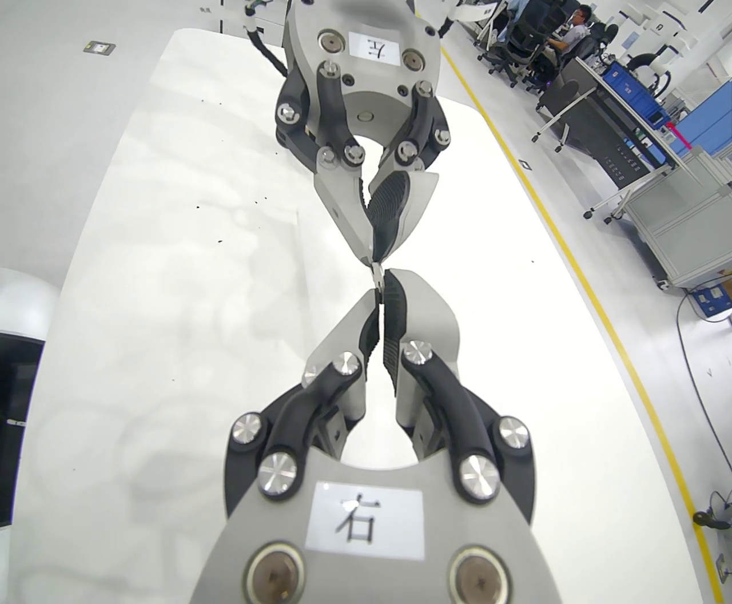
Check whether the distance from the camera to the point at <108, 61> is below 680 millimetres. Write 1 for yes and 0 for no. 0
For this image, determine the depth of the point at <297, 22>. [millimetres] 108 millimetres
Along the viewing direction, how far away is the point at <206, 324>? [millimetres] 215 millimetres
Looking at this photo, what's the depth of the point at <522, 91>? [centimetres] 363.6 centimetres
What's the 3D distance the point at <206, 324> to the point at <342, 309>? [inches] 4.6 inches
